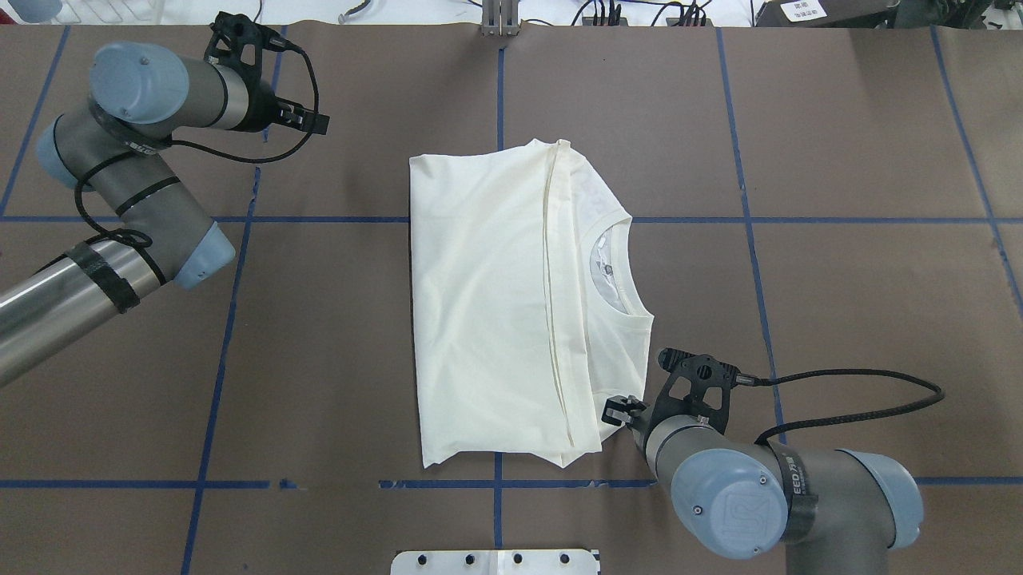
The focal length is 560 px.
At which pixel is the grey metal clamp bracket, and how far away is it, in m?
(499, 17), 0.991 m
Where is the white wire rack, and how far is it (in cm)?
(72, 11), 115.8 cm
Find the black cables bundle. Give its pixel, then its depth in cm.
(690, 13), 112.3 cm
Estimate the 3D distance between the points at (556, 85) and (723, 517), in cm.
78.5
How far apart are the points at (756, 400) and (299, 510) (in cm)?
64.6
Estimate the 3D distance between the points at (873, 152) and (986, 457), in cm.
50.0
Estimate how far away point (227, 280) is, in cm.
85.7
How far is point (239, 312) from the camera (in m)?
0.835
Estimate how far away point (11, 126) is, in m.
0.943
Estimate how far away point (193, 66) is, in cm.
58.8
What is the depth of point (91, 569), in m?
0.713
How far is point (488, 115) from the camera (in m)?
0.976
